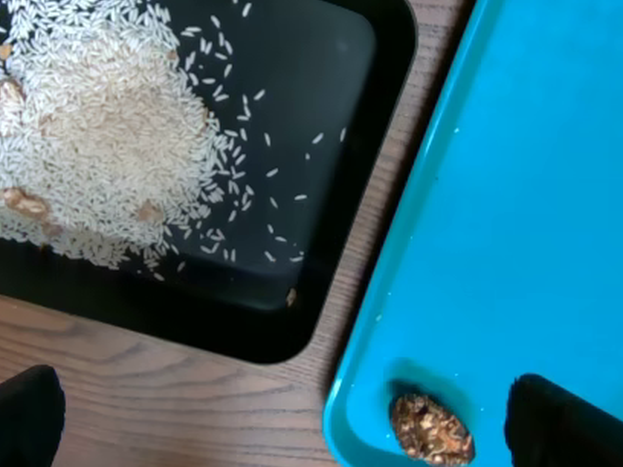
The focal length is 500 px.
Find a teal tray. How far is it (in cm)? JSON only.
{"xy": [576, 269], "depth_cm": 27.4}
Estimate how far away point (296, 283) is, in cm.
27.7
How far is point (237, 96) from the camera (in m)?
0.246
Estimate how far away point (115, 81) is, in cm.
24.4
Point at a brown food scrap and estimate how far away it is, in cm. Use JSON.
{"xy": [432, 435], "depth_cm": 27.6}
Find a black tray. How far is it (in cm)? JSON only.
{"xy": [332, 11], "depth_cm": 23.4}
